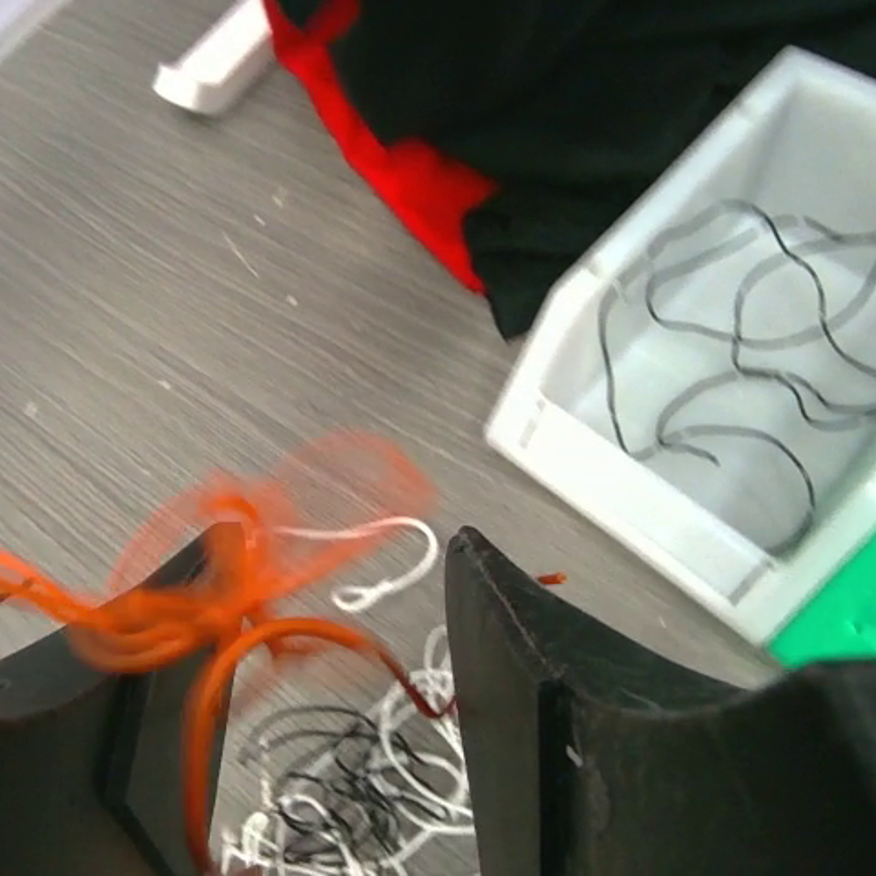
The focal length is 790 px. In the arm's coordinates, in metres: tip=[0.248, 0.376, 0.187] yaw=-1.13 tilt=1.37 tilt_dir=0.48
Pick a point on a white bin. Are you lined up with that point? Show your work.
White bin: at (829, 150)
Going straight down, the gripper lands at: (426, 699)
Gap right in the image ≈ 0.166 m
Gap up in the image ≈ 0.183 m
Image right, in the arm's axes = (cos(yaw), sin(yaw)) = (cos(-1.13), sin(-1.13)) = (0.427, -0.904)
Image up, in the arm's axes = (-sin(yaw), cos(yaw)) = (0.904, 0.427)
Move = gap right × image right + gap up × image up = 0.166 × (0.427, -0.904) + 0.183 × (0.904, 0.427) = (0.236, -0.072) m
New position = tip + move = (0.248, 0.376) + (0.236, -0.072) = (0.484, 0.304) m
Distance to move = √(0.236² + (-0.072)²) = 0.247 m
Lined up (within 0.02 m)? 0.247 ≥ 0.02, so no
